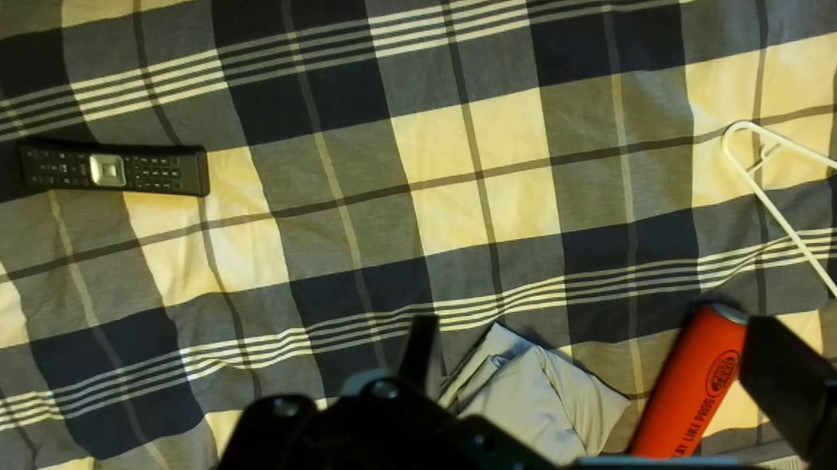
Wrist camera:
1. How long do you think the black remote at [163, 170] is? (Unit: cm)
19.4 cm, roughly.
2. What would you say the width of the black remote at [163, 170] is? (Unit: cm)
My estimate is 4.6 cm.
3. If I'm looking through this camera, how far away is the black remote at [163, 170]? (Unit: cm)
Approximately 60.2 cm.
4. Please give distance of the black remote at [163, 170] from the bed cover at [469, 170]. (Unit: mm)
328 mm
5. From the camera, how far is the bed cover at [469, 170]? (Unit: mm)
Somewhere near 612 mm.
